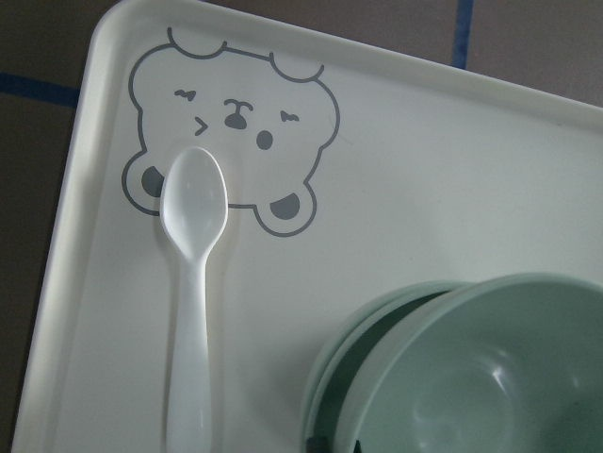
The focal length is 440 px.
1. which one closer to camera, the spot at pixel (42, 301) or the spot at pixel (535, 15)?
the spot at pixel (42, 301)
2. Find the real distance, not the image one, between the spot at pixel (224, 411) and the spot at pixel (178, 343).
44 millimeters
3. How far away from the viewer does the spot at pixel (209, 417) sit?
224 millimeters
